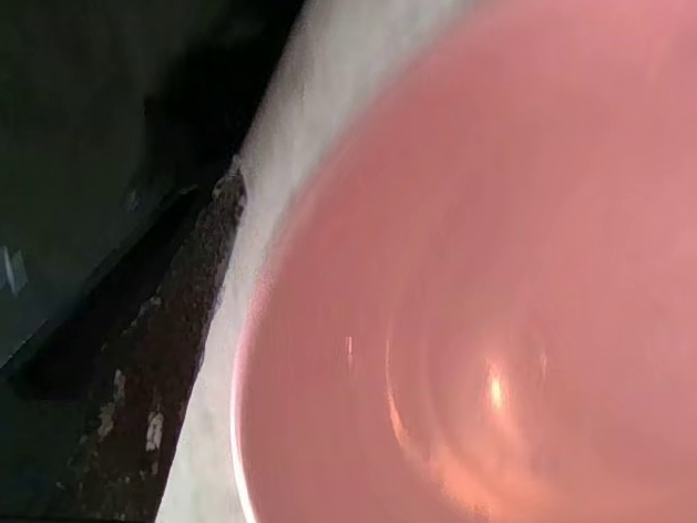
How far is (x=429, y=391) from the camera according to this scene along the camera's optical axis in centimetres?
18.0

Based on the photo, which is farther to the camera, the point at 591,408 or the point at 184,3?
the point at 591,408

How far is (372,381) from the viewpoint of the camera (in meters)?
0.175

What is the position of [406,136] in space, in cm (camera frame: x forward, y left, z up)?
(15.2, -1.3, 2.6)

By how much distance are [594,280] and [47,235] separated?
0.122 metres

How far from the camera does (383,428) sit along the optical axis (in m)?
0.180

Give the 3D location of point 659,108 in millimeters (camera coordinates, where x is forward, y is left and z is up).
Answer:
(153, -69, 34)

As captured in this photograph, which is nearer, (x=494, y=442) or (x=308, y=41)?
(x=308, y=41)

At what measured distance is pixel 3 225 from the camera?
15.0 cm

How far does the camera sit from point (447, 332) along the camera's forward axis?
17.5 cm

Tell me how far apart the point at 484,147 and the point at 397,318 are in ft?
0.148

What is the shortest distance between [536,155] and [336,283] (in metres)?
0.053

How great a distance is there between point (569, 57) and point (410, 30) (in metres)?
0.034

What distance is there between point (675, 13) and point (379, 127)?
66mm

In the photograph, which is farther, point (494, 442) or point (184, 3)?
point (494, 442)

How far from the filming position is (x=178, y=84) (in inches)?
5.58

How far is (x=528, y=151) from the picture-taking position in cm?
15.7

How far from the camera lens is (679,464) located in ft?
0.646

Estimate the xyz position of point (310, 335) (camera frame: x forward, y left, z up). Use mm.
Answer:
(164, 8, -16)

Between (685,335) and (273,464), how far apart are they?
10.8 cm

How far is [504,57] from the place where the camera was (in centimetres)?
14.6
